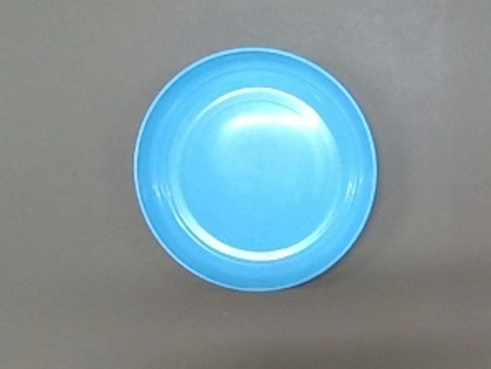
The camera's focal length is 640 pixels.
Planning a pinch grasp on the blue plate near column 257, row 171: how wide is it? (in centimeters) Roughly 20.0 cm
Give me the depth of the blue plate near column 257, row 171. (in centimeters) Roughly 54.1 cm
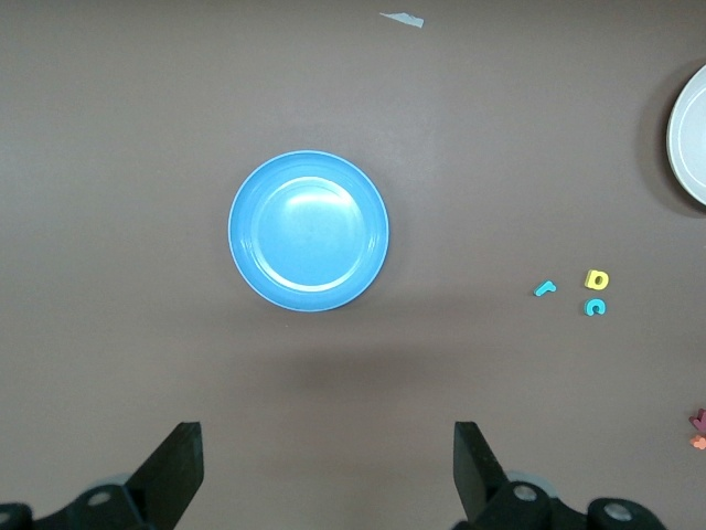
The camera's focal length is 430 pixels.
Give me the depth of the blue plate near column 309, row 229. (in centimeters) Roughly 54.4 cm
